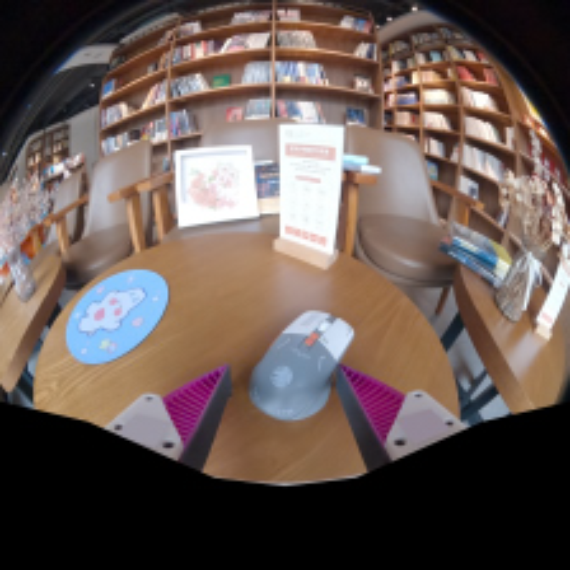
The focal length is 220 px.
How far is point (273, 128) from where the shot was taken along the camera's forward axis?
786mm

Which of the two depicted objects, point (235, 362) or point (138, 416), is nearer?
point (138, 416)

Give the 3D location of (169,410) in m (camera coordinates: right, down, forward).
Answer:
(-0.057, 0.063, 0.085)

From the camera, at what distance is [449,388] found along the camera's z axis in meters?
0.173

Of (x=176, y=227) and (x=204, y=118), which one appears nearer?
(x=176, y=227)

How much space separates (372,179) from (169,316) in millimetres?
602

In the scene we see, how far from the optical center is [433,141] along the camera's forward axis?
175.0 centimetres

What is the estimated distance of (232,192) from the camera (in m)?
0.726

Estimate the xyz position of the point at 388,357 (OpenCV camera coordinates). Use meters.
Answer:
(0.112, 0.080, 0.216)

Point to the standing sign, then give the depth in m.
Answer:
(309, 194), 0.311 m

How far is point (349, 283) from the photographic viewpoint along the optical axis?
319 mm

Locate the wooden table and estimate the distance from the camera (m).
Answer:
[230, 293], 0.296 m

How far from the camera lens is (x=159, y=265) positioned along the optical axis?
0.350m

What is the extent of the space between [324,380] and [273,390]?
0.042 m

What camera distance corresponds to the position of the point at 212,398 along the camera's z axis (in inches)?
4.13

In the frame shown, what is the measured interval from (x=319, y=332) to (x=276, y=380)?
0.060 m

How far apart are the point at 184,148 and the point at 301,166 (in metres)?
1.970

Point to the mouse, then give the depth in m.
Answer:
(298, 367), 0.168 m

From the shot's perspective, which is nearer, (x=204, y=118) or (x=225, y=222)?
(x=225, y=222)

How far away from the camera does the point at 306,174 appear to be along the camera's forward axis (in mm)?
295
